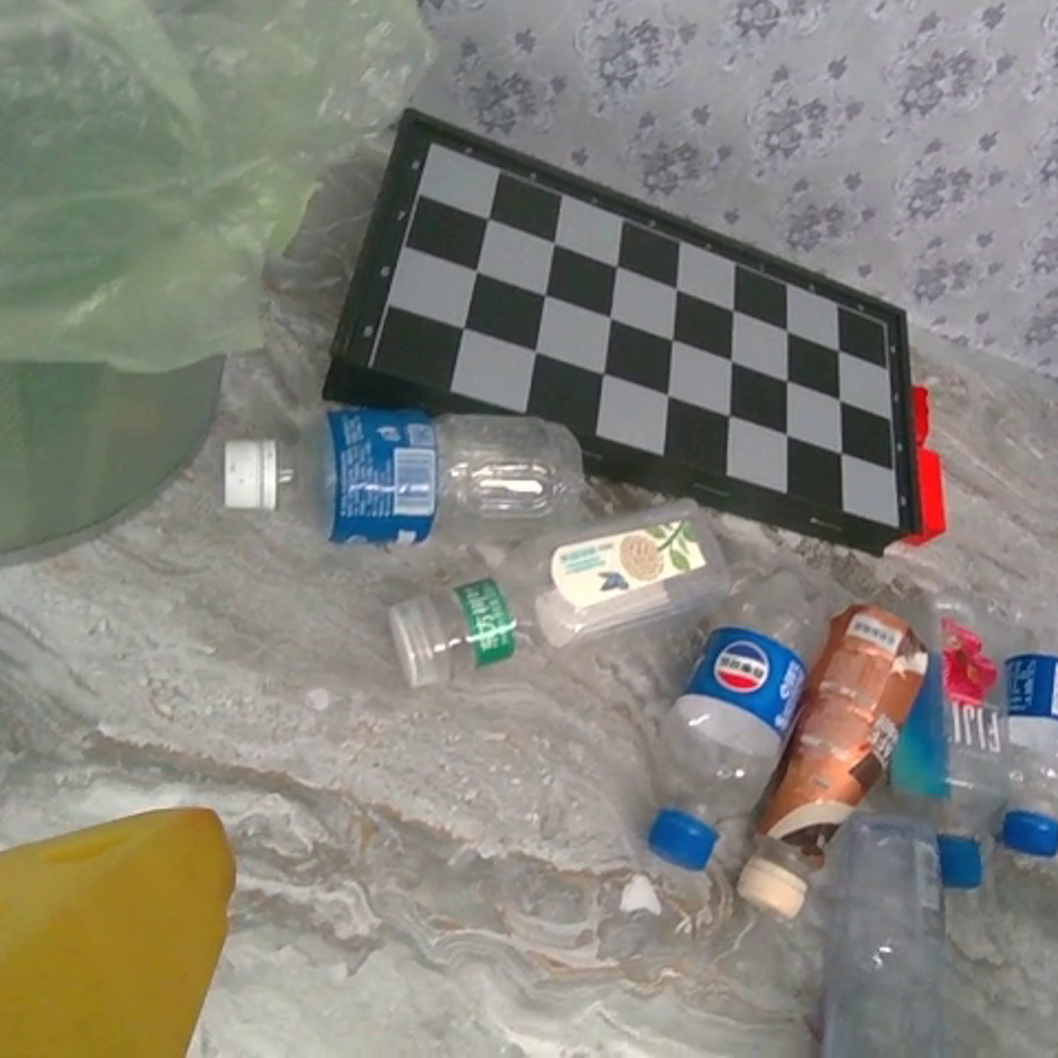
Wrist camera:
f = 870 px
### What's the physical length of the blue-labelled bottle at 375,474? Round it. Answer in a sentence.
The real-world length of the blue-labelled bottle at 375,474 comes to approximately 16 centimeters.

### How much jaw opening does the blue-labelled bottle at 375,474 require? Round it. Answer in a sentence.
From the image, the width of the blue-labelled bottle at 375,474 is estimated at 6 centimeters.

